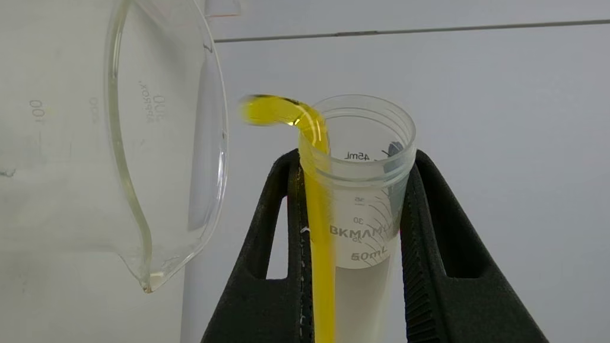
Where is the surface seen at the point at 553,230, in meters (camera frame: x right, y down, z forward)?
(0.235, 0.056, 0.354)

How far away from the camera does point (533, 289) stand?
34.4cm

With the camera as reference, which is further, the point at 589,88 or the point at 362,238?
the point at 589,88

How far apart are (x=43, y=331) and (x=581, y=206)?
42.8 centimetres

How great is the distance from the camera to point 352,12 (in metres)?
0.429

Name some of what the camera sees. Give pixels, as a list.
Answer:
- glass beaker [116, 123]

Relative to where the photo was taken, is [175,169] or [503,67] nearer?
[175,169]

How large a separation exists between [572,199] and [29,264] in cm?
42.5

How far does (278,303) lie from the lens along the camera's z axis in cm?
6.3

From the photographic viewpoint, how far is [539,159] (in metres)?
0.370

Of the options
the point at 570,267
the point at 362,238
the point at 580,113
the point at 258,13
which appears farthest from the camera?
the point at 258,13

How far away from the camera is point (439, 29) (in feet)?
1.359

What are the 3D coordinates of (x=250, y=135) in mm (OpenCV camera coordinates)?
(-56, -38, 408)

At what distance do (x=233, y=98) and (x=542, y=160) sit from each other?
321 millimetres

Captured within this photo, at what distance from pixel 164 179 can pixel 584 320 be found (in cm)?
39.2

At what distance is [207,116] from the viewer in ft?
1.376

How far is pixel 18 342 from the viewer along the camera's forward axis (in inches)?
7.01

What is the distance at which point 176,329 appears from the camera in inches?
13.45
